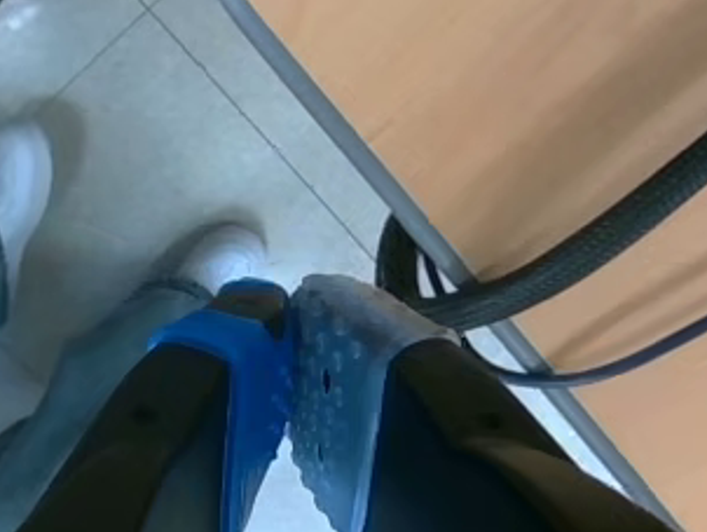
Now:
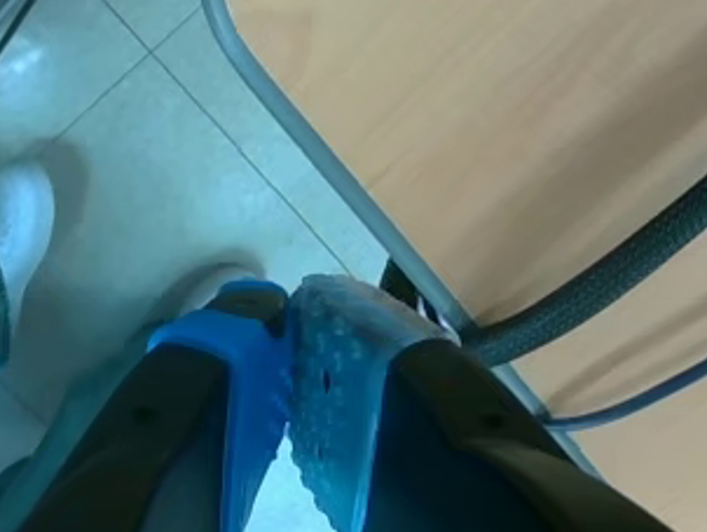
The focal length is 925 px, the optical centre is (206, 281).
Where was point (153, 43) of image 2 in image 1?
[151, 0]
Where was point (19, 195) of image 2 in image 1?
[16, 156]
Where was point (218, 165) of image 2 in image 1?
[217, 123]
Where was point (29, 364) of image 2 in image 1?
[28, 325]
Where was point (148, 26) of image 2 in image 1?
out of view
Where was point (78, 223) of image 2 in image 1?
[76, 183]
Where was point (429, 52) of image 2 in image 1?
out of view
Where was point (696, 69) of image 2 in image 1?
out of view
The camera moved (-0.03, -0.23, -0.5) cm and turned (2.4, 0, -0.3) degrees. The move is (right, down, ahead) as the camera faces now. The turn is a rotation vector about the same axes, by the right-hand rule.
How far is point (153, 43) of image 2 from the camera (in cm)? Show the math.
Match in image 1: (151, 0)
Lens distortion: small
Corrected for the turn = (151, 0) rotated by (-2.4, 0, 0.3) degrees = (153, 42)
Disparity in y = 42 - 43 = -1 px, too small to triangulate
Depth ≈ 97.8 cm
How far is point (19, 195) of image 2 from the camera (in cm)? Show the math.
Match in image 1: (16, 156)
Lens distortion: small
Corrected for the turn = (16, 156) rotated by (-2.4, 0, 0.3) degrees = (17, 194)
Disparity in x = 17 - 19 = -2 px, too small to triangulate
Depth ≈ 96.7 cm
